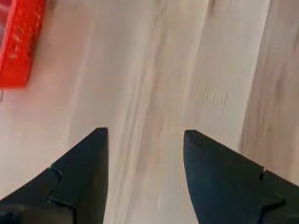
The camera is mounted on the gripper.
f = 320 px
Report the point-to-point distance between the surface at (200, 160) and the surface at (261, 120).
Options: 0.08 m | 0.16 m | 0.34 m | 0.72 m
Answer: 0.16 m
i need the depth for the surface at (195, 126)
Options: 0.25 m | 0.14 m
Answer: 0.25 m
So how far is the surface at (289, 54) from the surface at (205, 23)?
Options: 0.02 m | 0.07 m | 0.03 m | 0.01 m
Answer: 0.07 m
